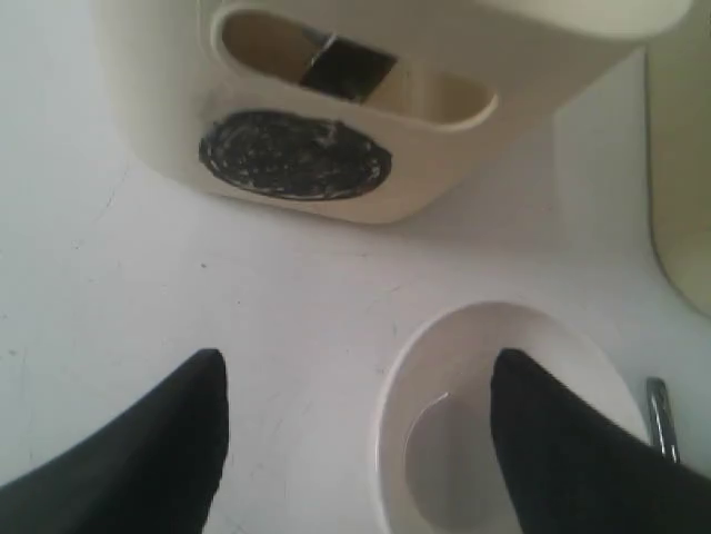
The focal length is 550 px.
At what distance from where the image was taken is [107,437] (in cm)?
8.2

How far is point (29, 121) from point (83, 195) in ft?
0.122

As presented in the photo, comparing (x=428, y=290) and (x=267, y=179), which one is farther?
(x=428, y=290)

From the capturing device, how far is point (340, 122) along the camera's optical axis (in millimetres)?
172

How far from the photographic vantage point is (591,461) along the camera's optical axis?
2.97 inches

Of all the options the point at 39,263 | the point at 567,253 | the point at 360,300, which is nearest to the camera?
the point at 39,263

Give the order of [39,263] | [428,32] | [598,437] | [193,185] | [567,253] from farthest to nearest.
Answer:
1. [567,253]
2. [193,185]
3. [39,263]
4. [428,32]
5. [598,437]

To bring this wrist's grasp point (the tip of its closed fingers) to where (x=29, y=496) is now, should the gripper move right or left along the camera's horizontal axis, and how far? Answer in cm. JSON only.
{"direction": "left", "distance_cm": 4.1}

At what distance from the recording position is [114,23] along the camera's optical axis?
157 millimetres

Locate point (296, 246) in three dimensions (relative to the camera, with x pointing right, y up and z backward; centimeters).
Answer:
(-2.6, -0.2, -24.6)

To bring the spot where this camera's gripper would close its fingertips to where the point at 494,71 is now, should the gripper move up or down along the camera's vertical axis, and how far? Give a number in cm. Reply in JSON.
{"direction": "up", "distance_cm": 7.5}

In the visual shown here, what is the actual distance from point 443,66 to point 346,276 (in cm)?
12.9

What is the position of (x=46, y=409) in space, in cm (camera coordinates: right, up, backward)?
(-10.5, -5.7, -18.9)

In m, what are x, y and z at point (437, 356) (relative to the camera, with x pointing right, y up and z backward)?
(0.039, -0.053, -0.254)

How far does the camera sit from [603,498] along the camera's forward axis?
70mm

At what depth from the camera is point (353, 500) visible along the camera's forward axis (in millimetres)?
217

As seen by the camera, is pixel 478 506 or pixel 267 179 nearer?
pixel 267 179

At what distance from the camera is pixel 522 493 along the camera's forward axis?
4.01 inches

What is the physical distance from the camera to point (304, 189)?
219mm

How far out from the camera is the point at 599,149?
13.78 inches

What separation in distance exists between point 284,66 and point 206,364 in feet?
0.312

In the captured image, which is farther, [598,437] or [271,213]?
[271,213]

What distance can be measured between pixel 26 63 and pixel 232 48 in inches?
5.17

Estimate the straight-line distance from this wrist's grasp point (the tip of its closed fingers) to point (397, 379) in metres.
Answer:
0.128

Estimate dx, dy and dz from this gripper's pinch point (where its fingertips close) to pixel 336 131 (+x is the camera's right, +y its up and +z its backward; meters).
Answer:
(-0.007, 0.068, -0.057)

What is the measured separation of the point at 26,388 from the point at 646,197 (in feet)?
1.135

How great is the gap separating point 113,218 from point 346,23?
139 millimetres
